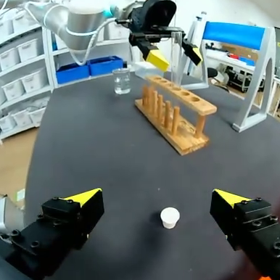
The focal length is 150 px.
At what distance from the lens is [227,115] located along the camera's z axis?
37.7 cm

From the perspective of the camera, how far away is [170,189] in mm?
214

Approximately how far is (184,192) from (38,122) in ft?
6.662

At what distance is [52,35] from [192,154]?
2025mm

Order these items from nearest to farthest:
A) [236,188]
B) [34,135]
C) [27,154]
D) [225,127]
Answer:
[236,188] → [225,127] → [27,154] → [34,135]

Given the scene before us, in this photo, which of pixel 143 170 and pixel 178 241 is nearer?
pixel 178 241

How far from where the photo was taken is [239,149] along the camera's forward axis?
0.864ft

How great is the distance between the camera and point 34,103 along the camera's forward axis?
1756 millimetres

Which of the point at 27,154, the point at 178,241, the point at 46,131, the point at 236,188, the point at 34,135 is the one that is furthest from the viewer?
the point at 34,135

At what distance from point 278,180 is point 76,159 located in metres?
0.385

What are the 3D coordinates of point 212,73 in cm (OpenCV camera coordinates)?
(93.4, -88.5, 172.6)

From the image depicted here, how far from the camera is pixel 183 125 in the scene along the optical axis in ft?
1.063

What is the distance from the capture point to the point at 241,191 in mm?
191

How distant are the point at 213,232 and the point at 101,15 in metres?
0.505

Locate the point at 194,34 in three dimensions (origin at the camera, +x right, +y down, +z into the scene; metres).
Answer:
(0.158, -0.325, 0.366)

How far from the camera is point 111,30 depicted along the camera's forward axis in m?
1.446

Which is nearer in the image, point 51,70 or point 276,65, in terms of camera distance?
point 51,70

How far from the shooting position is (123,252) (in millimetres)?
145

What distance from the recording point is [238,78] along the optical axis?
2657 mm

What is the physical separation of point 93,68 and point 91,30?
147.9cm

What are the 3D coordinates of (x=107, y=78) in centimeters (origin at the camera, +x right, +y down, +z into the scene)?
(-16.8, -30.5, 71.6)

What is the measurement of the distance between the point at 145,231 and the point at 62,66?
2403 mm

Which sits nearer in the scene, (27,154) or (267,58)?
(267,58)
